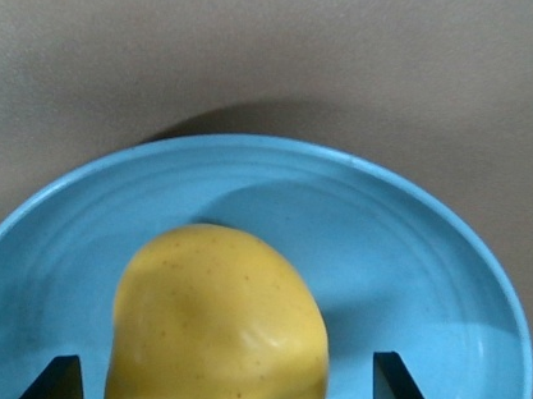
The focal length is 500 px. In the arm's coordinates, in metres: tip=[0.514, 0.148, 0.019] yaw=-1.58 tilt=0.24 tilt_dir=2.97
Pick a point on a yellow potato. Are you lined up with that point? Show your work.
Yellow potato: pixel (217, 356)
Where the gripper would land: (228, 365)
Error right in the picture ≈ 0.001 m
Error up in the picture ≈ 0.025 m
Picture right, in the arm's axes = (cos(yaw), sin(yaw)) = (cos(-1.58), sin(-1.58)) = (-0.009, -1.000)
Picture up, in the arm's axes = (-sin(yaw), cos(yaw)) = (1.000, -0.009)
Move = error right × picture right + error up × picture up = 0.001 × (-0.009, -1.000) + 0.025 × (1.000, -0.009) = (0.025, -0.001) m
Target = tip + move = (0.514, 0.148) + (0.025, -0.001) = (0.539, 0.147) m
Length of the move = √(0.025² + (-0.001)²) = 0.025 m
Lined up (within 0.02 m)? 0.025 ≥ 0.02, so no
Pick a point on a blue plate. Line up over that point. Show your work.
Blue plate: pixel (424, 261)
Where the gripper would land: (228, 365)
Error right in the picture ≈ 0.066 m
Error up in the picture ≈ 0.031 m
Picture right, in the arm's axes = (cos(yaw), sin(yaw)) = (cos(-1.58), sin(-1.58)) = (-0.009, -1.000)
Picture up, in the arm's axes = (-sin(yaw), cos(yaw)) = (1.000, -0.009)
Move = error right × picture right + error up × picture up = 0.066 × (-0.009, -1.000) + 0.031 × (1.000, -0.009) = (0.030, -0.066) m
Target = tip + move = (0.514, 0.148) + (0.030, -0.066) = (0.544, 0.082) m
Length of the move = √(0.030² + (-0.066)²) = 0.072 m
Lined up already (within 0.02 m)? 0.072 ≥ 0.02, so no
